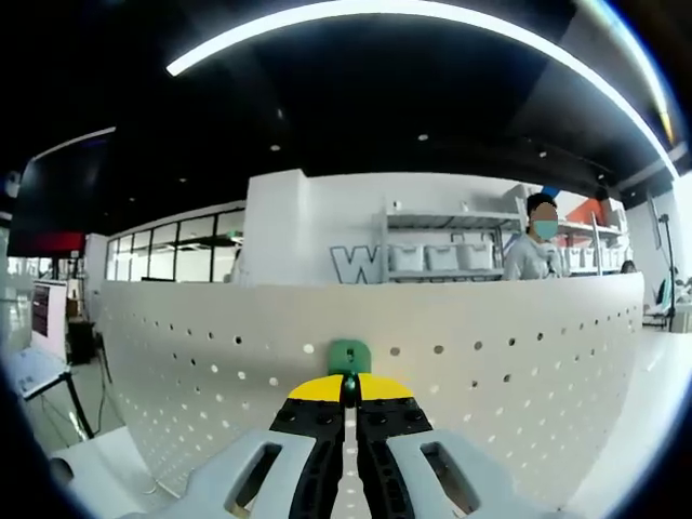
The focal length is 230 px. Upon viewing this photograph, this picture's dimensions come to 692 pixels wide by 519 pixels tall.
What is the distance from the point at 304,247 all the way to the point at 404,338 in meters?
2.60

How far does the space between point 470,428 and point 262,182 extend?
10.023 feet

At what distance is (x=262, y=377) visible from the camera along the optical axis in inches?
5.18

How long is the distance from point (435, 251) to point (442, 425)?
6.543 feet

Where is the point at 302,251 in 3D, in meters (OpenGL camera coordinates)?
(-0.554, 0.193, -2.612)

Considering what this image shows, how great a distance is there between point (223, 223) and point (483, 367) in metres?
4.08

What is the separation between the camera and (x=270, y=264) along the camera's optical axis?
98.43 inches

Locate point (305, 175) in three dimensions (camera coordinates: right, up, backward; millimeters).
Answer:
(-578, 1198, -2762)

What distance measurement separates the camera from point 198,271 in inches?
134.03

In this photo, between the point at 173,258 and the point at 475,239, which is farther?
the point at 173,258

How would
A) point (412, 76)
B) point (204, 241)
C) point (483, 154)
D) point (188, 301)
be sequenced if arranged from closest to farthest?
1. point (188, 301)
2. point (412, 76)
3. point (483, 154)
4. point (204, 241)

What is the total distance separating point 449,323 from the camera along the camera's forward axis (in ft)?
0.39

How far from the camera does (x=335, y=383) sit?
0.10m

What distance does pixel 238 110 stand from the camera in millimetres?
1623

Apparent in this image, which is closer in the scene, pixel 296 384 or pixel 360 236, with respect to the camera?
pixel 296 384

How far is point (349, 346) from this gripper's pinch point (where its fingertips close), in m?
0.02

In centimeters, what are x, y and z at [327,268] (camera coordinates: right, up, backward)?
(-26.9, -0.7, -267.6)

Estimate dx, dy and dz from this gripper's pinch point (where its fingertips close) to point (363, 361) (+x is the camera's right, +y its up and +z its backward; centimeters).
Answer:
(-0.4, 0.3, 0.7)

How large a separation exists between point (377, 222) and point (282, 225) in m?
1.11

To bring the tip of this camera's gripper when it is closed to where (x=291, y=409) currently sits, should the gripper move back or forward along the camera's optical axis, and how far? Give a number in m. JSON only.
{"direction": "back", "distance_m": 0.058}

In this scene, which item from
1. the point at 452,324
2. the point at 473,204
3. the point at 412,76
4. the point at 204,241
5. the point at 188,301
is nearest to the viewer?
the point at 452,324

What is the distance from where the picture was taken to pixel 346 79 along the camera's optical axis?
56.10 inches

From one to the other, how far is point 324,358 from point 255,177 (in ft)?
10.08

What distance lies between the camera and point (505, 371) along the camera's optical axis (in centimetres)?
11.2

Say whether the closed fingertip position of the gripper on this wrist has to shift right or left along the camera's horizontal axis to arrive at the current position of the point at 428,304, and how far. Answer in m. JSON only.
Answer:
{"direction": "right", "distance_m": 0.033}

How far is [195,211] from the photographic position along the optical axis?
3.48 meters

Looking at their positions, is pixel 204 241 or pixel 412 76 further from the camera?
pixel 204 241
